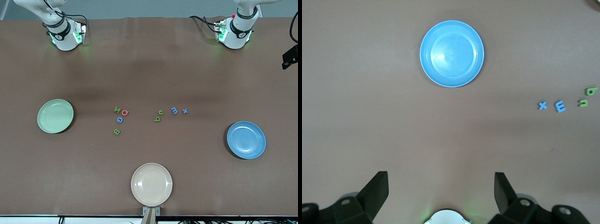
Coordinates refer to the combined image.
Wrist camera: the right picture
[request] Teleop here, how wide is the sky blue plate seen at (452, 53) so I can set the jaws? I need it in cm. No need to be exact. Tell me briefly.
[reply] About 20 cm across.
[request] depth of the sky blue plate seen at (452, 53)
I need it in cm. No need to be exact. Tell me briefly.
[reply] Somewhere near 58 cm.
